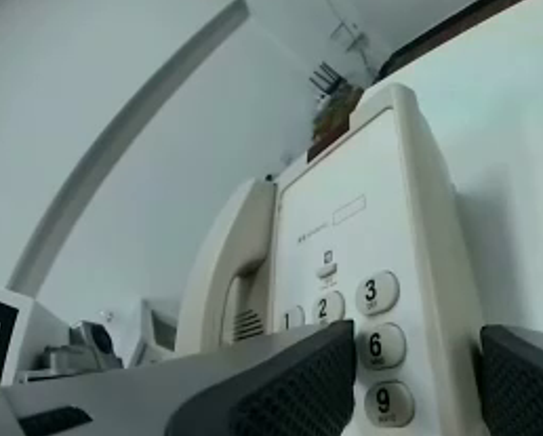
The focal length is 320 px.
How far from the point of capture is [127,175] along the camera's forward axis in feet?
6.884

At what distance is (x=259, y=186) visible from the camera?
0.214 metres

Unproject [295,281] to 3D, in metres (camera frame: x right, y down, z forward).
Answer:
(0.011, 0.032, 0.166)

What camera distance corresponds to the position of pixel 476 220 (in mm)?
149

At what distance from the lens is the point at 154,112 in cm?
215.1

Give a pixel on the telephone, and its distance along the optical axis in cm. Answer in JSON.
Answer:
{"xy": [371, 258], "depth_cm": 12.1}

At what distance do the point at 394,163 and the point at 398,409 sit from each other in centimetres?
9.4

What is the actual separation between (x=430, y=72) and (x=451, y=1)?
246.5cm

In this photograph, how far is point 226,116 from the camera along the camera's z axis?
7.554 feet

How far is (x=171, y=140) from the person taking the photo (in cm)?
218.7

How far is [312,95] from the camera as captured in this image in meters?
2.509

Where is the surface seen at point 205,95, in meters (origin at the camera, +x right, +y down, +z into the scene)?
(-0.496, -0.820, 2.257)

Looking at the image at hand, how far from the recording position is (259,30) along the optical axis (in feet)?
7.769

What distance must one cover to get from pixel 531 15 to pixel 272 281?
279mm

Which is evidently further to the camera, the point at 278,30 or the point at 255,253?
the point at 278,30

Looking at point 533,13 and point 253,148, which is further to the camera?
point 253,148

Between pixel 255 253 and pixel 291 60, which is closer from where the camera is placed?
pixel 255 253

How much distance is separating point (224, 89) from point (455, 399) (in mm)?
2449
